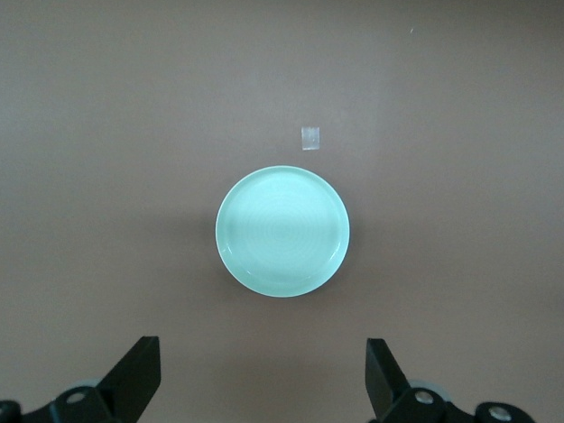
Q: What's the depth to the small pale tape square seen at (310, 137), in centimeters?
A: Approximately 48.1 centimeters
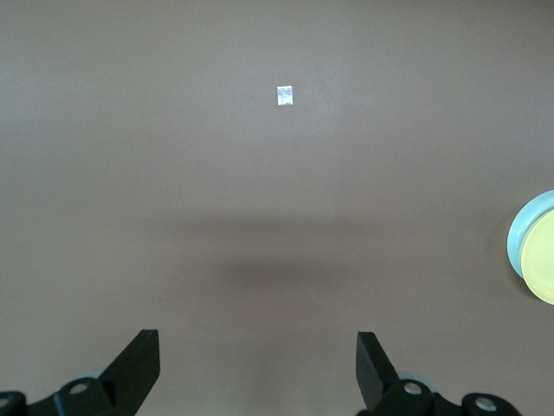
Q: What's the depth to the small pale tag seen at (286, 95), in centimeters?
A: Approximately 54.4 centimeters
